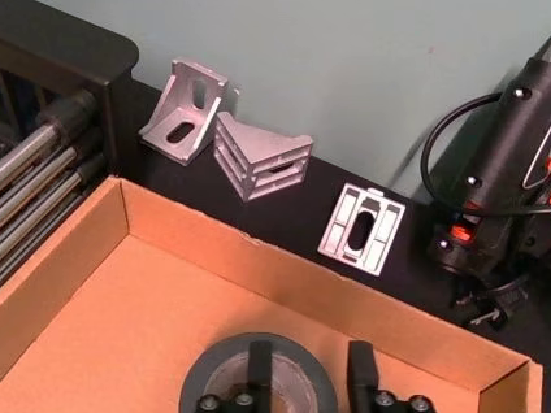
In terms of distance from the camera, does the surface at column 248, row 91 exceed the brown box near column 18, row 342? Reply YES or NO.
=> YES
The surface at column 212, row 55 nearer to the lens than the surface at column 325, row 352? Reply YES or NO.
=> NO
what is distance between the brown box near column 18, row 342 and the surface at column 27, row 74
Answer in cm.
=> 11.1
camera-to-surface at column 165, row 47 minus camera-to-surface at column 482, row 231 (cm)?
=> 10.1
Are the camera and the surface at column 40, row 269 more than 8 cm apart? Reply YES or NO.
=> YES
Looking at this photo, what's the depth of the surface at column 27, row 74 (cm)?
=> 21.9
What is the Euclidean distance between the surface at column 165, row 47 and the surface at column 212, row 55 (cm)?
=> 3.4
